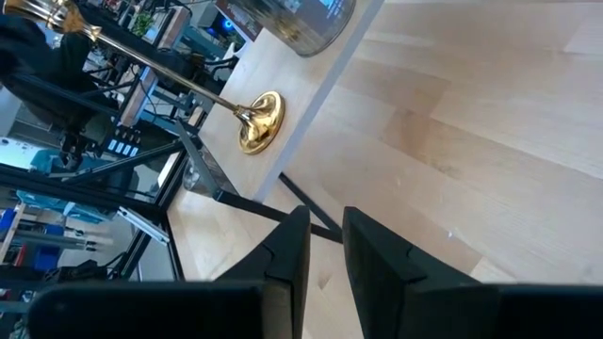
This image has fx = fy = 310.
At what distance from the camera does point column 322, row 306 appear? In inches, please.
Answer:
It's about 13.9 in away.
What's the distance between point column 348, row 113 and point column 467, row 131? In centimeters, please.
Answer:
It comes to 17.1 cm.
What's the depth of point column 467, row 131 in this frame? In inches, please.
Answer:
Around 11.9 in.
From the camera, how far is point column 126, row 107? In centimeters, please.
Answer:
About 187.6 cm.
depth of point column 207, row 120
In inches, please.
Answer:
Around 16.3 in.
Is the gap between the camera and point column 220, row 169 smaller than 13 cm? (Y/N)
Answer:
N.
